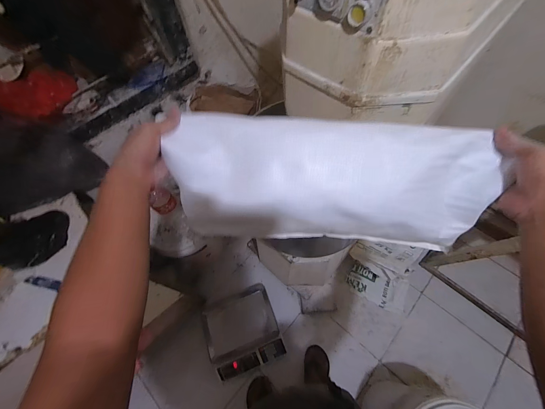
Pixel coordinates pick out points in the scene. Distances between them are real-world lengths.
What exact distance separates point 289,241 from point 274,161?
23.40 inches

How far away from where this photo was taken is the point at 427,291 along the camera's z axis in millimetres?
1250

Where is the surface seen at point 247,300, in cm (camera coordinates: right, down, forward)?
(-12.3, 46.6, 116.3)

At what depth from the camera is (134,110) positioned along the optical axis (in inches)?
32.91

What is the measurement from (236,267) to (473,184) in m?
1.200

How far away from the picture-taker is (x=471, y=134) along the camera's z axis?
12.47 inches

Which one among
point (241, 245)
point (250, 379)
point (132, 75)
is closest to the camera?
point (132, 75)

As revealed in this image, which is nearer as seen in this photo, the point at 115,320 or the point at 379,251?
the point at 115,320

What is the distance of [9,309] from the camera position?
0.615 m

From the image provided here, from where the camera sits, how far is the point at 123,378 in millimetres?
214

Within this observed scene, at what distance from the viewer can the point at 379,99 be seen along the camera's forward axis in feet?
1.402

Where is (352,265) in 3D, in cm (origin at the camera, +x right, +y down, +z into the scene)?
(42.8, 32.9, 127.9)

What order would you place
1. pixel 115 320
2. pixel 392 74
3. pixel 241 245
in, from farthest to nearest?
1. pixel 241 245
2. pixel 392 74
3. pixel 115 320

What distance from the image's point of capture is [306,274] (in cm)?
115.9

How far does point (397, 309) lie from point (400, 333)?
0.107 metres

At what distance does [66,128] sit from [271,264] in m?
0.969

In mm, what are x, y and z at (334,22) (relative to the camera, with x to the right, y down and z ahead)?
(98, -288, 380)

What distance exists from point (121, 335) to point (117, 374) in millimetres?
31

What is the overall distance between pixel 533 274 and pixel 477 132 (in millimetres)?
182

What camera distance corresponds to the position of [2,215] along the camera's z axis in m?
0.698

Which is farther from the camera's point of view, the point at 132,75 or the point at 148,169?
the point at 132,75

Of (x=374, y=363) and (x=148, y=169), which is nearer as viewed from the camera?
(x=148, y=169)

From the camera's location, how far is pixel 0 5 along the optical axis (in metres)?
0.515
